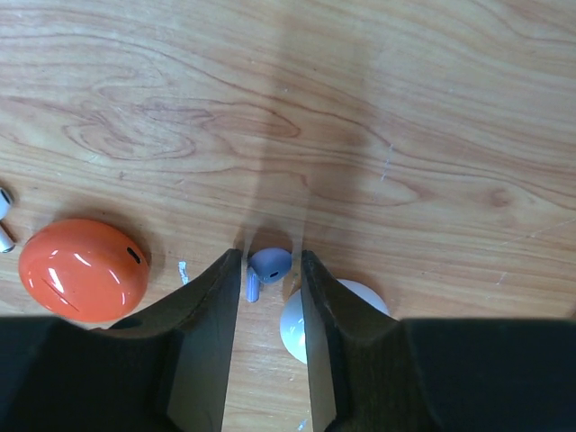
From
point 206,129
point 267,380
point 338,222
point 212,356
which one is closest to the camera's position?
point 212,356

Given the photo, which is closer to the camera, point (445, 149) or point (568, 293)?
point (445, 149)

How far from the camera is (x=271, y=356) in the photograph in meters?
0.193

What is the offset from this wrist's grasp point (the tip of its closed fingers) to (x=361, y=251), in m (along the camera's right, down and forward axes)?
(0.039, -0.003, 0.000)

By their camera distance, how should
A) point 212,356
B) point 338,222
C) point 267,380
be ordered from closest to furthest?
point 212,356, point 338,222, point 267,380

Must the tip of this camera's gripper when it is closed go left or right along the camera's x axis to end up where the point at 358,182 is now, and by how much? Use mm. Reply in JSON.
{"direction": "right", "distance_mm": 34}

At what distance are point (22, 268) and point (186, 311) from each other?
0.094 m

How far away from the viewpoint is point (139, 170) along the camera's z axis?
0.131 meters

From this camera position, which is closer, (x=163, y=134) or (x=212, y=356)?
(x=212, y=356)

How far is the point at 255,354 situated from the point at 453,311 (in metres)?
0.105

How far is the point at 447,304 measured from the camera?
16.6cm

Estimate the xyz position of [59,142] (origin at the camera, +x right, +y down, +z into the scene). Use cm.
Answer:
(-8.2, -2.6, 12.5)

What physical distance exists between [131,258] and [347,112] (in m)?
0.099

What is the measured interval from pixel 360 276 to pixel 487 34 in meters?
0.101

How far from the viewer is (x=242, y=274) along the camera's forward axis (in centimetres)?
15.9

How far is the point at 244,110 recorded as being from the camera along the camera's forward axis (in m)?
0.117

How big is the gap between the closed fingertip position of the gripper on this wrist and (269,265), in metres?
0.006

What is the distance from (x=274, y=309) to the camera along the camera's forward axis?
0.561 ft

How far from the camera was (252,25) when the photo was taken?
0.103 metres

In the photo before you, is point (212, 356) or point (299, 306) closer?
point (212, 356)

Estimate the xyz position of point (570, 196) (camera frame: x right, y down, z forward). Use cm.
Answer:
(10.8, -0.6, 13.1)

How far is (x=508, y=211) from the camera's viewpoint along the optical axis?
0.136 meters

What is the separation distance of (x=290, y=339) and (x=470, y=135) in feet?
0.360

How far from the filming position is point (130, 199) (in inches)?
5.43

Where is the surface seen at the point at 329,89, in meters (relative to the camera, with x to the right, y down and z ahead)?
(0.014, -0.040, 0.112)

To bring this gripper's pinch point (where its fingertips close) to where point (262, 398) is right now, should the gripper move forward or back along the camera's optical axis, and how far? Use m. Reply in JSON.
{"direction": "forward", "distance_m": 0.068}

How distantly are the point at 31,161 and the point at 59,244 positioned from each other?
33mm
